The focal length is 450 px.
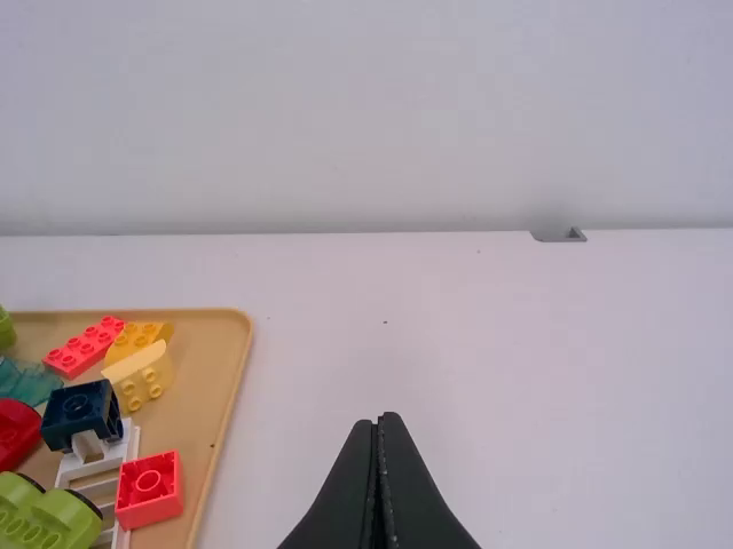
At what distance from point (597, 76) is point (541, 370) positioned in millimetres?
349

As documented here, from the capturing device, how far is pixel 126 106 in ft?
1.624

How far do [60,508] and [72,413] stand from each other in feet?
0.175

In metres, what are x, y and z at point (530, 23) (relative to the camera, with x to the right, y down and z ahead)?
(0.163, -0.269, 0.467)

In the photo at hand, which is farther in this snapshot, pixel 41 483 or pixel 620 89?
pixel 620 89

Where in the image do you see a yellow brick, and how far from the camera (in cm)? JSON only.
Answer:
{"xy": [152, 334], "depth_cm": 36.8}

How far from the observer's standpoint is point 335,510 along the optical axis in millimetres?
58

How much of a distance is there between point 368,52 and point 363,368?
335mm

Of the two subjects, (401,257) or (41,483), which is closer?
(41,483)

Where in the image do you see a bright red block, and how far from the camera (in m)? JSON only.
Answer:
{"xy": [150, 491], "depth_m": 0.250}

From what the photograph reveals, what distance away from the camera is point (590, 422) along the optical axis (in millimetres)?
322

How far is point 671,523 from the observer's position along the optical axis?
26.2 centimetres

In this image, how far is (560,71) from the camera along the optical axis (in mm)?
494

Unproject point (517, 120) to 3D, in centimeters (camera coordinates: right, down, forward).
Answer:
(16.5, -18.6, 52.2)

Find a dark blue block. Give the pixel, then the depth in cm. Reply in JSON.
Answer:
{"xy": [84, 415], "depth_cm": 26.0}

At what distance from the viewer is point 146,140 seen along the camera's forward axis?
0.516m

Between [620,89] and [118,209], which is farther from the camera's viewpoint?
[118,209]

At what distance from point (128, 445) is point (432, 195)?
0.424 m

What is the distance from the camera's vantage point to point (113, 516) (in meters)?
0.248

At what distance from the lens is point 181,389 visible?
340 millimetres
